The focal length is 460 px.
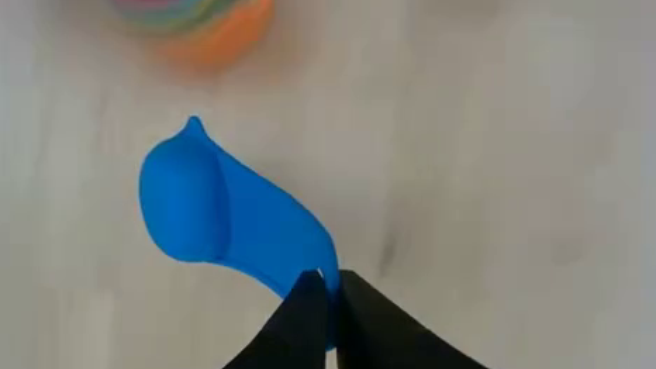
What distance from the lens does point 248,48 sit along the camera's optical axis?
0.243 m

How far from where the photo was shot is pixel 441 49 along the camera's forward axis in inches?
9.52

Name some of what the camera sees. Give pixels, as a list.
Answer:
- blue cup [231, 226]

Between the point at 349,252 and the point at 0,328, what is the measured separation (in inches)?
7.98

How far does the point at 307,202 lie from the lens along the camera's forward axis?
239 mm

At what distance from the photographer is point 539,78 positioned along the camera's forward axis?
0.240 m

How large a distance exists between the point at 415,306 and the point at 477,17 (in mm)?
150

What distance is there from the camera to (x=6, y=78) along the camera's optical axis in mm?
245

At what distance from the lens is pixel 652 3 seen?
24.1cm

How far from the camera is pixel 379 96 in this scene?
241 mm

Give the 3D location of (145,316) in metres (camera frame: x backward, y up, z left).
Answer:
(-0.237, -0.072, 0.100)

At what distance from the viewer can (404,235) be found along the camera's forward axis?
0.237 meters

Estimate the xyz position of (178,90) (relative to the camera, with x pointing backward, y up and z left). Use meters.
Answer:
(-0.243, 0.051, 0.082)

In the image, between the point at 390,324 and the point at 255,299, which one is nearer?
the point at 390,324

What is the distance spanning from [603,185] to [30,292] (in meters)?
0.309

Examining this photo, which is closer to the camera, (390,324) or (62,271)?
(390,324)

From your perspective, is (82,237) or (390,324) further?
(82,237)

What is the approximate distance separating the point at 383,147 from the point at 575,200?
97 mm
